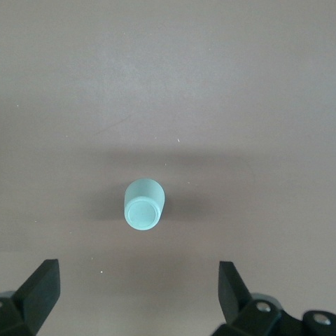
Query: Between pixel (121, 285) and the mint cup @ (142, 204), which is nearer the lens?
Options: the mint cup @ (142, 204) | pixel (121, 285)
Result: the mint cup @ (142, 204)
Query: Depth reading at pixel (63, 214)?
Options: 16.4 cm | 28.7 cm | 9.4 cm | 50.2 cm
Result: 50.2 cm
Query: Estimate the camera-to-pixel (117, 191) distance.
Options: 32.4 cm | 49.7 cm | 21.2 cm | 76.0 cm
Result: 49.7 cm
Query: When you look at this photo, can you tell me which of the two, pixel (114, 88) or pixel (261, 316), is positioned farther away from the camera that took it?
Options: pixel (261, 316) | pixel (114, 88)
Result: pixel (114, 88)
